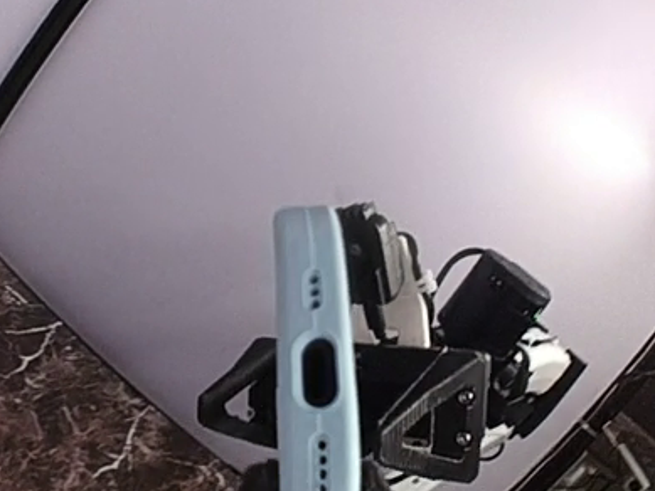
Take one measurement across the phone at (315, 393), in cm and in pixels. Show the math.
True size ~ 1.2 cm
Opposite edges: (276, 395), (355, 393)
Size in pixels = sqrt((355 - 276)**2 + (395 - 393)**2) = 79 px
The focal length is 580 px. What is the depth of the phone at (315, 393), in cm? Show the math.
Distance from the camera = focal length * true size / size in pixels = 580 * 1.2 / 79 = 8.8 cm
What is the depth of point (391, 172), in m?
0.775
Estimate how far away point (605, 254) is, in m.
0.733
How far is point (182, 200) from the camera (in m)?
0.816
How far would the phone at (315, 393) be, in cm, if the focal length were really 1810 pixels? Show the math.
Distance from the camera = focal length * true size / size in pixels = 1810 * 1.2 / 79 = 27.5 cm
